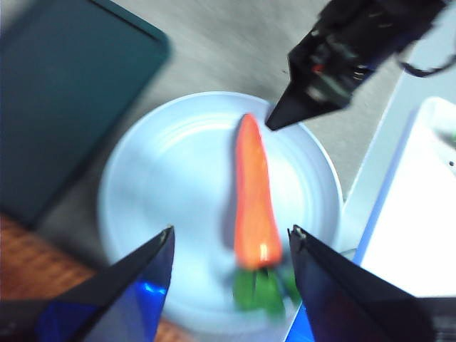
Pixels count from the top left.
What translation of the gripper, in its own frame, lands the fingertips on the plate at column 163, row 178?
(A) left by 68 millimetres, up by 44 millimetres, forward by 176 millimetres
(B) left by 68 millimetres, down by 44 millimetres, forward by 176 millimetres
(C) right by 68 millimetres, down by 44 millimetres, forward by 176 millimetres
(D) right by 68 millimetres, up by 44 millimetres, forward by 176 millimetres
B

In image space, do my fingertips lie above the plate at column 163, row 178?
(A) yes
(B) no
B

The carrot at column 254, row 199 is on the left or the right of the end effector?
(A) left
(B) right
B

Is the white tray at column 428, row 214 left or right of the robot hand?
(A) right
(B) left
A

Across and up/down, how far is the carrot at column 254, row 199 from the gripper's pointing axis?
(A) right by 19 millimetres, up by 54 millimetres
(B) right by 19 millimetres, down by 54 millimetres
B

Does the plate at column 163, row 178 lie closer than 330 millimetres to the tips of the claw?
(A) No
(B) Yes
B

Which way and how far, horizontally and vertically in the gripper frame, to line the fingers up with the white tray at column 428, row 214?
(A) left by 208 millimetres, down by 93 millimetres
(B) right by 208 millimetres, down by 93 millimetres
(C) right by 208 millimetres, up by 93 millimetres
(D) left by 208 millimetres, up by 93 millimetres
B

